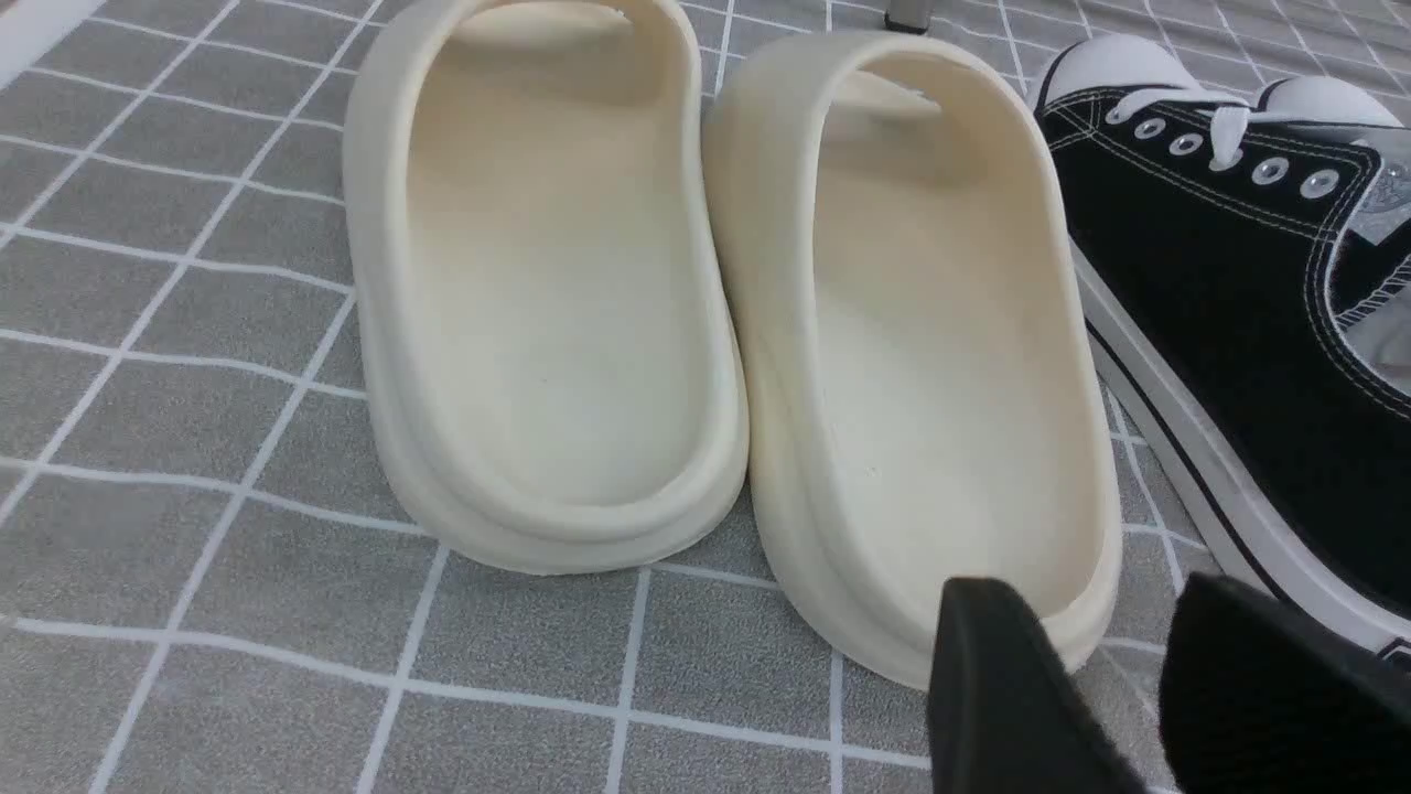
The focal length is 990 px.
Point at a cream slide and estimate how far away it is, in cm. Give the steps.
Pixel: (556, 382)
Edge pixels: (357, 304), (714, 259)
Span in pixels = sqrt((714 - 357)^2 + (304 - 259)^2) = 360 px
Real span ≈ 9.4 cm
Distance from the camera = focal length * real span / span in pixels = 990 * 9.4 / 360 = 25.9 cm
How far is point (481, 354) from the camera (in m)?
0.256
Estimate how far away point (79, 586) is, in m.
0.218
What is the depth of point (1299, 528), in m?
0.261
